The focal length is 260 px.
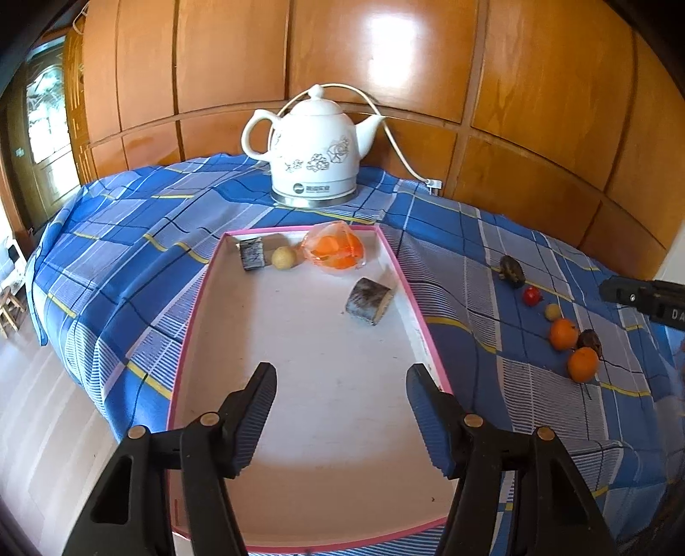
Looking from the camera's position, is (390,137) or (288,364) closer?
(288,364)

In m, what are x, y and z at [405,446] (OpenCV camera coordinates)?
(0.045, 0.104, 0.159)

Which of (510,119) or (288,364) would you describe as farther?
(510,119)

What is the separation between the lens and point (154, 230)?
0.31 meters

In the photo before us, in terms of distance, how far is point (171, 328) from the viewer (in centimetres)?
21.7

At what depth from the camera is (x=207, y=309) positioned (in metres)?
0.22

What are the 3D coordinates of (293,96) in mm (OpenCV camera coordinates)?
(-104, -453, 455)

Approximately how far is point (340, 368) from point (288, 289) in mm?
101

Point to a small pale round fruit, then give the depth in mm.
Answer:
(284, 258), 271 mm

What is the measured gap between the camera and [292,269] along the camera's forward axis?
0.28 metres

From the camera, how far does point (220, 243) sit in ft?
0.88

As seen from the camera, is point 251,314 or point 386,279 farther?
point 386,279

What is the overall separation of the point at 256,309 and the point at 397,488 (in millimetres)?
193

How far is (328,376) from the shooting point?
0.648ft

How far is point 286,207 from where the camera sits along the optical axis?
1.298ft

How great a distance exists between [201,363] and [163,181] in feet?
1.93

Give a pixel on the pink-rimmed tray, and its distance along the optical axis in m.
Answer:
[195,308], 0.200 m

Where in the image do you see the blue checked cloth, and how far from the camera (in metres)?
(129,274), 0.259 metres

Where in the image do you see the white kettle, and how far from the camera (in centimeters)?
(315,150), 33.7 centimeters

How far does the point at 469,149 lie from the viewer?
428mm

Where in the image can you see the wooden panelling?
[535, 103]

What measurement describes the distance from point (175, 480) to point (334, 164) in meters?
0.41
